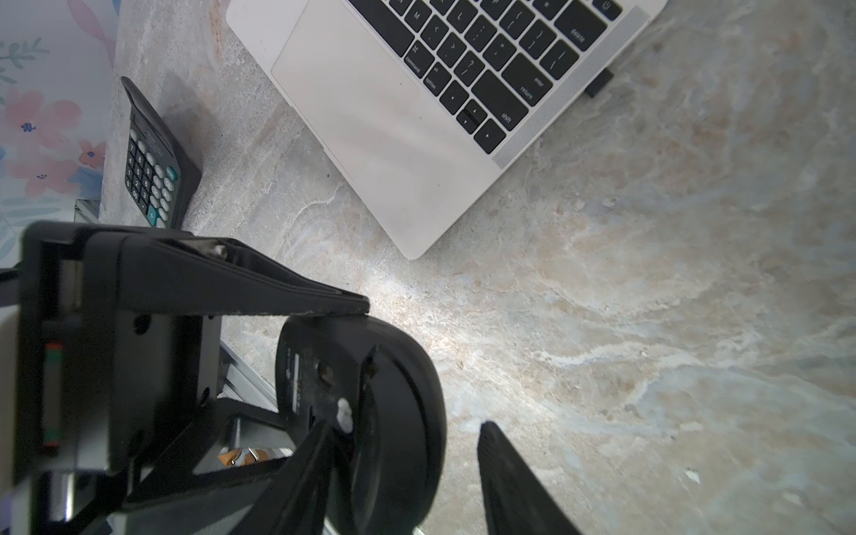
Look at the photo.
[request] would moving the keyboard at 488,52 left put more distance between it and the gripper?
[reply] no
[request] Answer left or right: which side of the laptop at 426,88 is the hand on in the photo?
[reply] left
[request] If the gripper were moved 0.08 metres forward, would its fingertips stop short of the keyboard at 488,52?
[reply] yes
